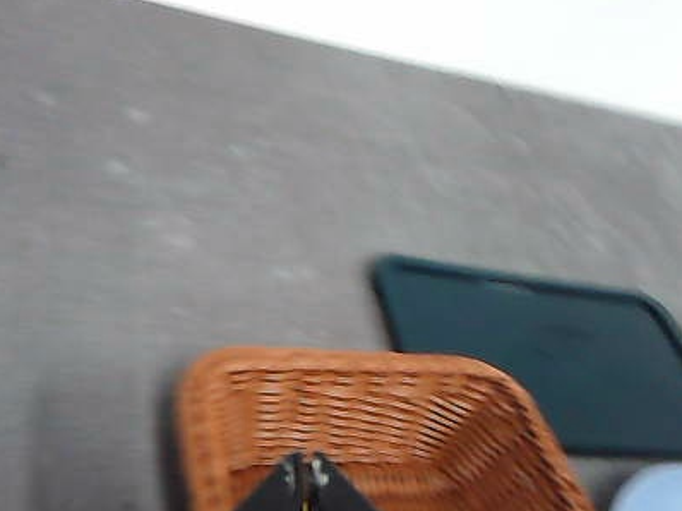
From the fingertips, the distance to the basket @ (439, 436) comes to thirty-one centimetres.
